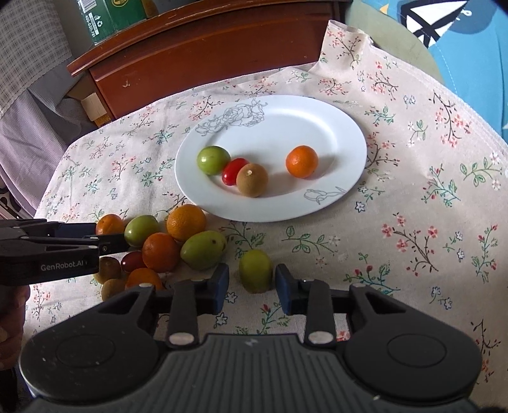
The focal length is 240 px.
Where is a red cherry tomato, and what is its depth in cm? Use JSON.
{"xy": [234, 170], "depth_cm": 21.3}
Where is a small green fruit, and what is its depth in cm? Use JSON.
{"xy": [255, 270], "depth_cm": 15.5}
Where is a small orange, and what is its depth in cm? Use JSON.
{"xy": [302, 161], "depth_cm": 19.6}
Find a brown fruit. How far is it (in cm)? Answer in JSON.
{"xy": [252, 180], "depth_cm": 19.2}
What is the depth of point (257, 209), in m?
0.19
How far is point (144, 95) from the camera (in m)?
0.36
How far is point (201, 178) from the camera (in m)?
0.23
